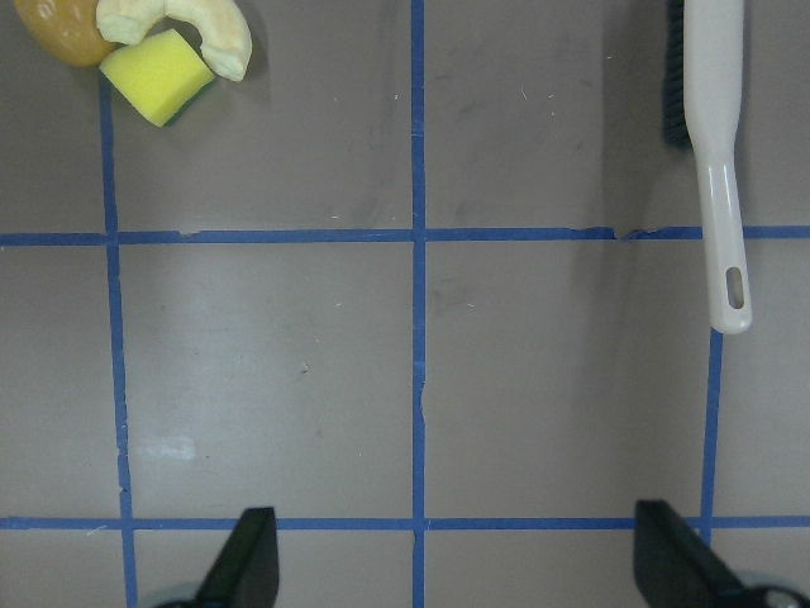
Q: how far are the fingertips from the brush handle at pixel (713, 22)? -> Roughly 39.2 centimeters
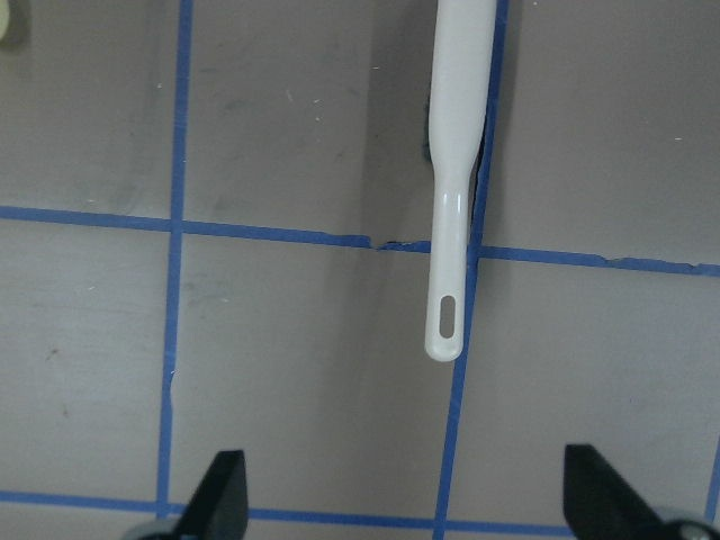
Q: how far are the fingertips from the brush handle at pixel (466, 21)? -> Roughly 29.5 centimeters
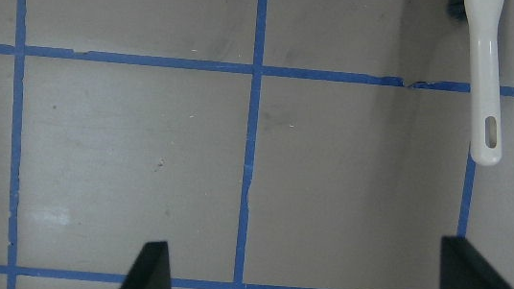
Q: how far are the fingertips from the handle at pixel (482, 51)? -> Roughly 31.4 centimeters
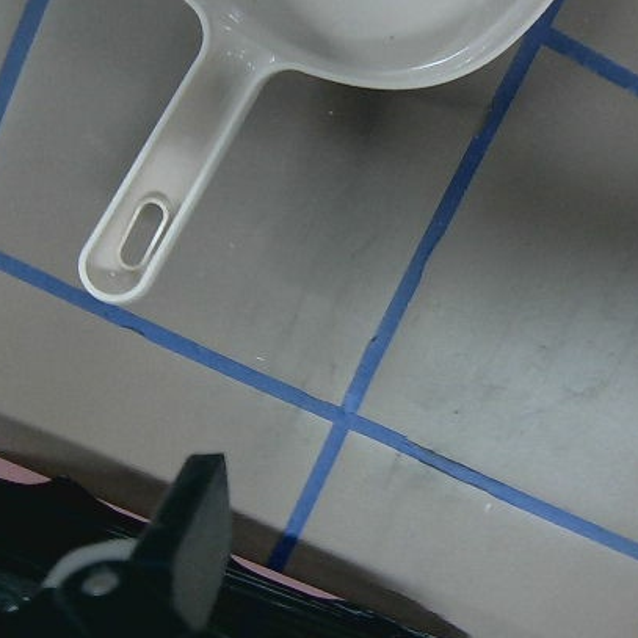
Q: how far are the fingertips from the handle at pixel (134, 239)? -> Roughly 24.3 centimeters
